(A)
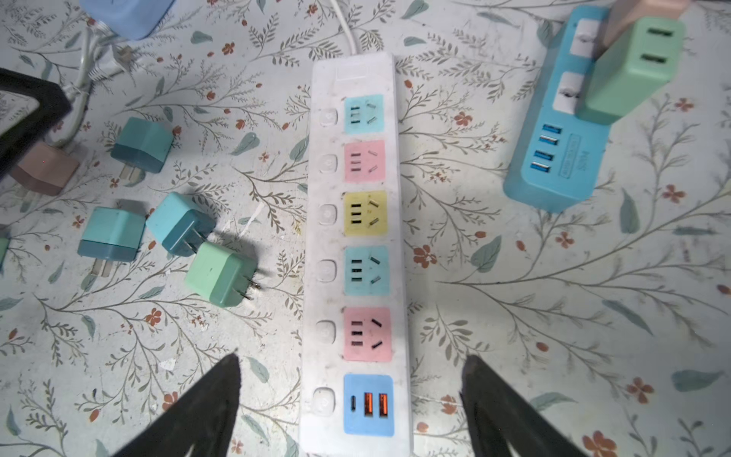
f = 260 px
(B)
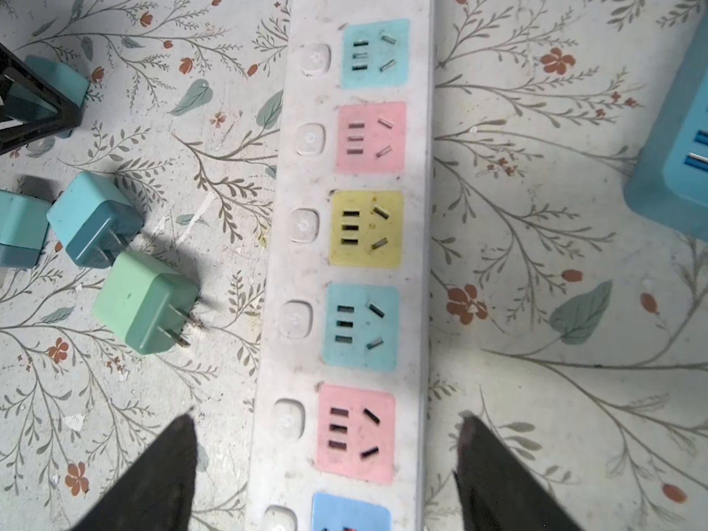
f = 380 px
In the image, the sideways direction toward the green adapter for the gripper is left.
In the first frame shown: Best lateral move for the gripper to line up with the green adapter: right.
